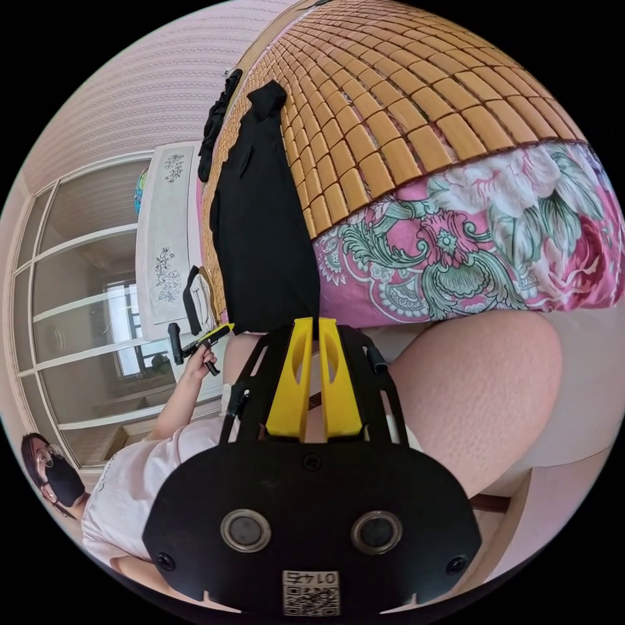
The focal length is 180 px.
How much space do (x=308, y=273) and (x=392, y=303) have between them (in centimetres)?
10.3

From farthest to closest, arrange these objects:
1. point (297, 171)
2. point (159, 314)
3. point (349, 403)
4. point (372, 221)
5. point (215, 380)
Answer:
point (215, 380) → point (159, 314) → point (297, 171) → point (372, 221) → point (349, 403)

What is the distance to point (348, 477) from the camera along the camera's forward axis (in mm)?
40

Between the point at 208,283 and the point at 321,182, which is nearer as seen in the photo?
the point at 321,182

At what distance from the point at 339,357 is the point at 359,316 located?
0.365 feet

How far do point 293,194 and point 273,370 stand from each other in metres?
0.216

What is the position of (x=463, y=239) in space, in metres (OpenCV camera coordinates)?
(0.098, -0.051, 0.087)

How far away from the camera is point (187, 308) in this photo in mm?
855

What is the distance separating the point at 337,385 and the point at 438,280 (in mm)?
107

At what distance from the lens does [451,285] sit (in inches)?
4.27

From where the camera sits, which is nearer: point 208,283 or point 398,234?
point 398,234

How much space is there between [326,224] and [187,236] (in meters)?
1.429

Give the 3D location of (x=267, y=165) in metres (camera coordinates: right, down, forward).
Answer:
(-0.067, -0.237, 0.220)

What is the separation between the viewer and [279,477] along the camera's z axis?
40 millimetres

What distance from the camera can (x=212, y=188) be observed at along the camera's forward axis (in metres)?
0.664

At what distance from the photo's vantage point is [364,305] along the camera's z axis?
6.95 inches

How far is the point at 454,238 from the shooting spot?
0.091 meters

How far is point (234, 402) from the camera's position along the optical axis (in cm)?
6.6

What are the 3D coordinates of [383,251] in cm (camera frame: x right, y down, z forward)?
(5.9, -5.5, 13.6)

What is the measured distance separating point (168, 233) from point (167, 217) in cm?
15.1

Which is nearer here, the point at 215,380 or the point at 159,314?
the point at 159,314

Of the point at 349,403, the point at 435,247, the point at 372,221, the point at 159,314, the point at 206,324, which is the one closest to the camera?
the point at 349,403

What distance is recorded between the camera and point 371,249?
0.469 ft
